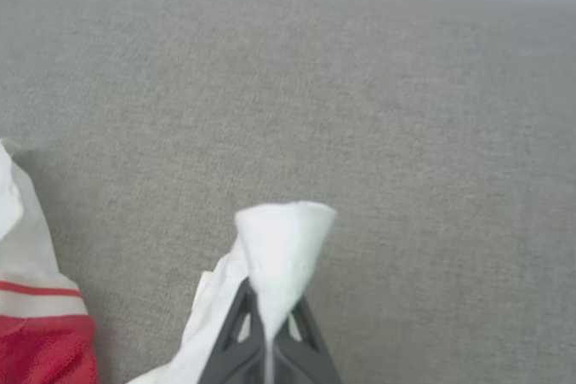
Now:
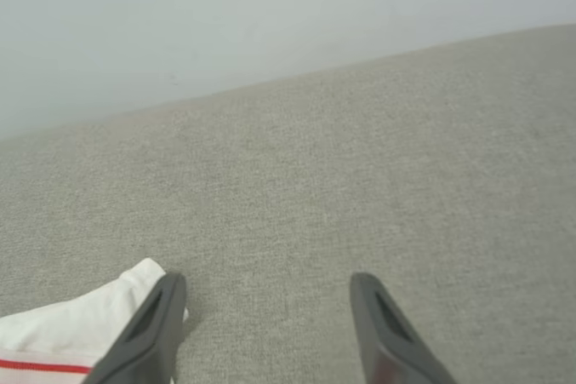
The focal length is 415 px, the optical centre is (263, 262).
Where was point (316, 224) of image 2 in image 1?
[430, 233]
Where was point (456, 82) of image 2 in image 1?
out of view
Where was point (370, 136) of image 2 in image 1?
[517, 133]
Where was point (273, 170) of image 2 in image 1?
[395, 142]
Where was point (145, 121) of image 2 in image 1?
[246, 4]
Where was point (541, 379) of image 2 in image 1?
out of view
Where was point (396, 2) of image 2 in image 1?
out of view
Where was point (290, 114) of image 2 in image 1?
[428, 63]
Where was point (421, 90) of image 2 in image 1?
out of view
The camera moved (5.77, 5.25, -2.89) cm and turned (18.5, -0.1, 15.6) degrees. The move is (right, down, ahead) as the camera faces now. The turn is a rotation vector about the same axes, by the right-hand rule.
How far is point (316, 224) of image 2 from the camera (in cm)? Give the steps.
In image 1: (430, 233)
Lens distortion: small
Without the rotation = (430, 233) rotated by (-18.5, 0.1, -15.6) degrees = (437, 322)
Parallax in x = 437 - 316 = 121 px
Pixels from centre = 437 - 263 = 174 px
Depth = (focal length × move right - pixels from centre × move ahead) / parallax = (415 × 5.77 - 174 × (-2.89)) / 121 = (2394.55 - (-502.86)) / 121 = 2897.41 / 121 = 23.9 cm
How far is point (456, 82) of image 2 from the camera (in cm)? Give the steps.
In image 1: out of view, so can't triangulate
Estimated depth ≈ 29.9 cm
